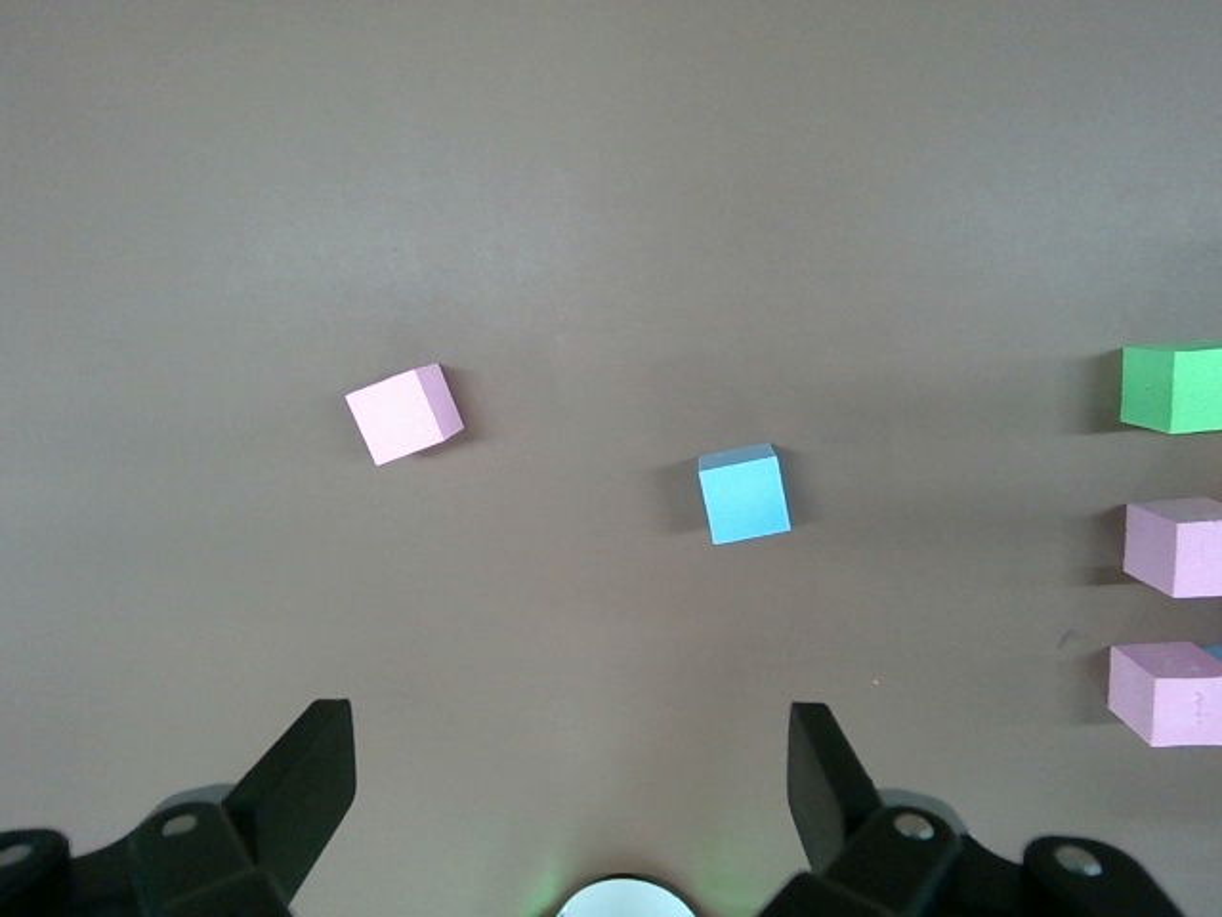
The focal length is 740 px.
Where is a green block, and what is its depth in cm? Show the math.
Pixel: (1173, 381)
Opposite edges: (1171, 344), (1171, 432)
Apparent span = 432 - 344 = 88 px
True span ~ 6.3 cm
Depth = focal length * true span / apparent span = 740 * 6.3 / 88 = 53.0 cm
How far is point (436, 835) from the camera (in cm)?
72.4
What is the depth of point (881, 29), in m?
0.546
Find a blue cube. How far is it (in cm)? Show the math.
Pixel: (739, 478)
Opposite edges: (706, 501), (780, 486)
Apparent span = sqrt((780 - 706)**2 + (501 - 486)**2) = 76 px
True span ~ 5.8 cm
Depth = focal length * true span / apparent span = 740 * 5.8 / 76 = 56.5 cm
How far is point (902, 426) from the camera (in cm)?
60.6
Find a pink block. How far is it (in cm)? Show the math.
Pixel: (405, 411)
Opposite edges: (361, 431), (451, 395)
Apparent span = sqrt((451 - 361)**2 + (431 - 395)**2) = 97 px
True span ~ 7.8 cm
Depth = focal length * true span / apparent span = 740 * 7.8 / 97 = 59.5 cm
